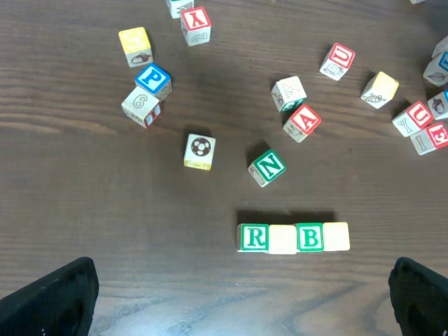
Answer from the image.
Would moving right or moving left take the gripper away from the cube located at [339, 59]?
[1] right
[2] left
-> 2
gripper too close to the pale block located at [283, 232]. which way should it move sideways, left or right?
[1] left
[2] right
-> 1
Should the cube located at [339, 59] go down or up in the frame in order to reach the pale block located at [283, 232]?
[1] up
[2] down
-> 2
